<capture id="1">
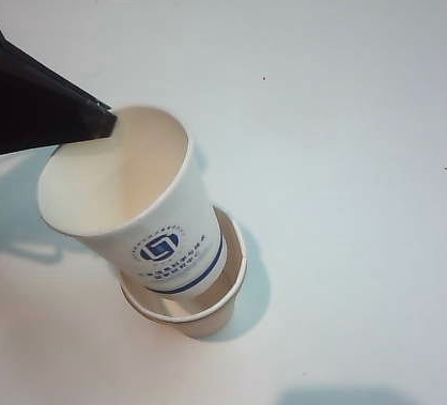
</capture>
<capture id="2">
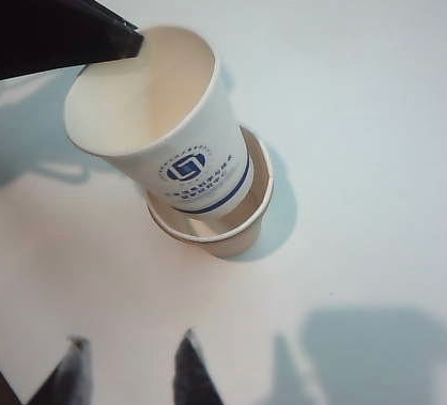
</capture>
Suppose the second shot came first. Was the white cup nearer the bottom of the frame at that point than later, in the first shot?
no
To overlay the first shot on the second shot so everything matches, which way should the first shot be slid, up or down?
up
